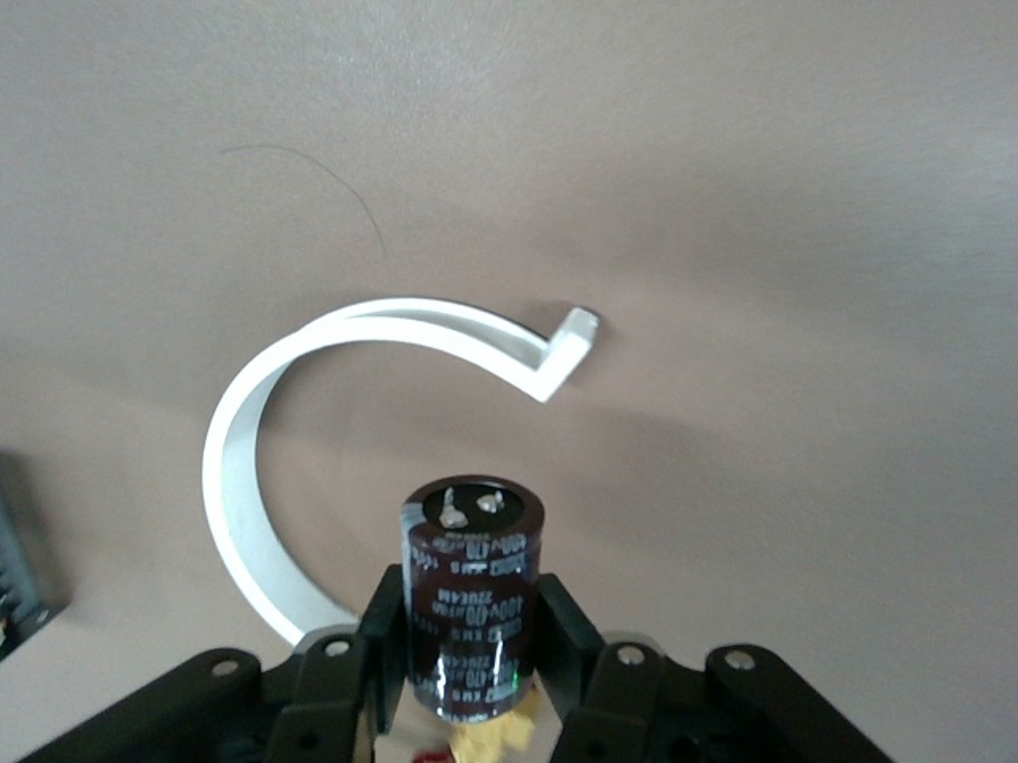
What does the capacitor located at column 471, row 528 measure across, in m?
About 0.027 m, judging by the image.
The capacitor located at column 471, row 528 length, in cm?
Roughly 5.2 cm at its longest.
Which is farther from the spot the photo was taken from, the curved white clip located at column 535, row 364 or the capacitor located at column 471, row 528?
the curved white clip
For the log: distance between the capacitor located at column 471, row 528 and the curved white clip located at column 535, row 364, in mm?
Approximately 79 mm.
